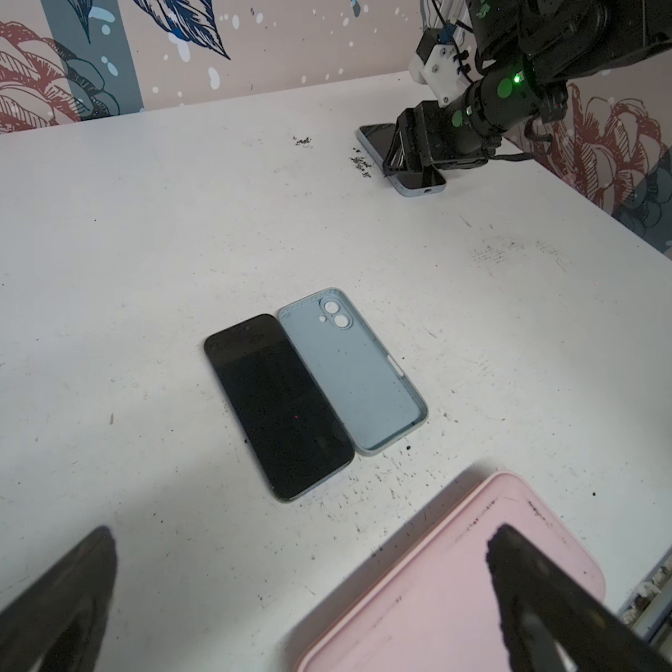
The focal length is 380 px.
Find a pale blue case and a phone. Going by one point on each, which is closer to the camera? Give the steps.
Pale blue case: at (375, 400), depth: about 32.9 cm
Phone: at (300, 444), depth: about 29.5 cm
Compare the depths: 29.5 < 32.9
Answer: phone
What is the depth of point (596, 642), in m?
0.062
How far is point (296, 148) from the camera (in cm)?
54.0
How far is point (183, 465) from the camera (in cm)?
28.2
